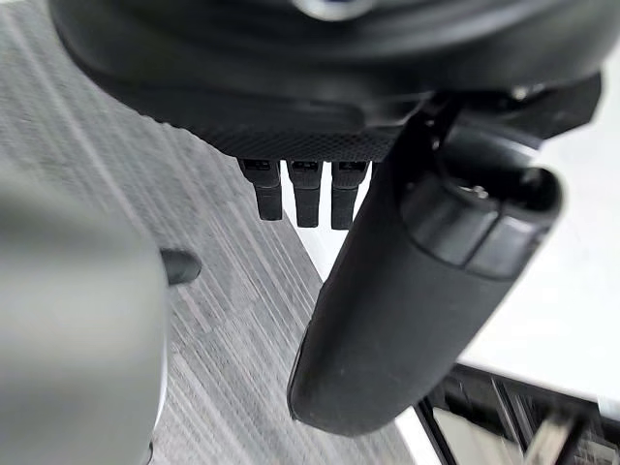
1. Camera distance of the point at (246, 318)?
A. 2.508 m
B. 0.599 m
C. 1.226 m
B. 0.599 m
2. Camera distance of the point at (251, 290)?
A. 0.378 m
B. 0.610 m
B. 0.610 m
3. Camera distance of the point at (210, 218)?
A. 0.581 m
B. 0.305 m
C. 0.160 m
A. 0.581 m
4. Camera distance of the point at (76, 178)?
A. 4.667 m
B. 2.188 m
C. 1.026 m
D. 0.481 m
D. 0.481 m
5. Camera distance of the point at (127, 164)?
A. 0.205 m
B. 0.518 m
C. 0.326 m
B. 0.518 m
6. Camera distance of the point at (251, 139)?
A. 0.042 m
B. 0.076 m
B. 0.076 m
